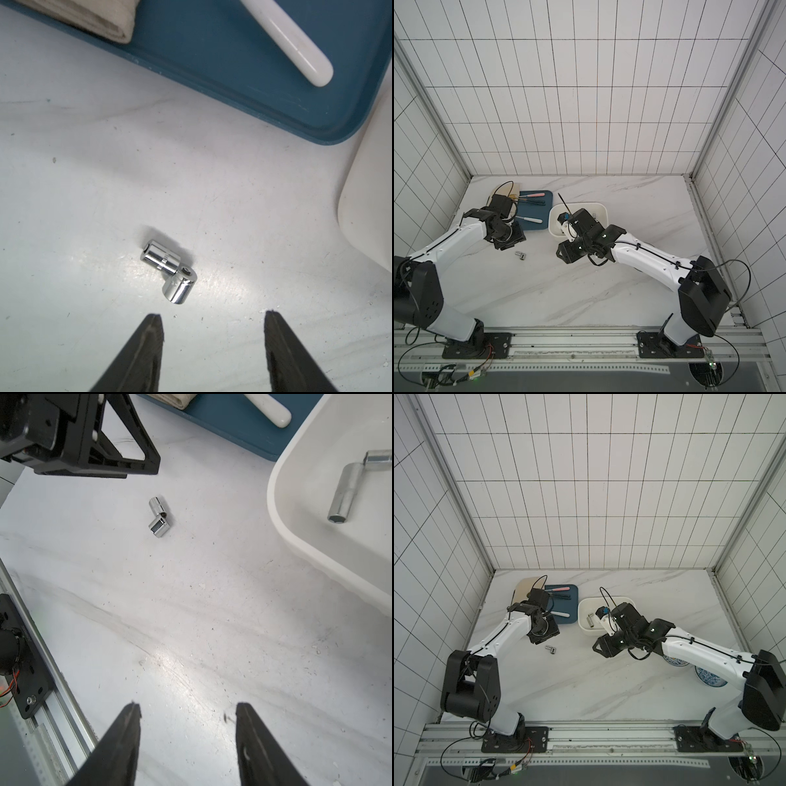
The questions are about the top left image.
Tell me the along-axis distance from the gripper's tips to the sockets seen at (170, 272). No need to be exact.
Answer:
5 cm
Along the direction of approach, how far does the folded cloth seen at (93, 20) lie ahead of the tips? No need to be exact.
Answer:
7 cm
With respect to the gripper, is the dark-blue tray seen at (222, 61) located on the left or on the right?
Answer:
right
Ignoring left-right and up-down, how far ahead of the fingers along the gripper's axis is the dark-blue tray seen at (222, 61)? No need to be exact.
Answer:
10 cm
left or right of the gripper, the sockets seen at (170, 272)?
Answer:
left
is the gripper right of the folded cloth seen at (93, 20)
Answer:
yes
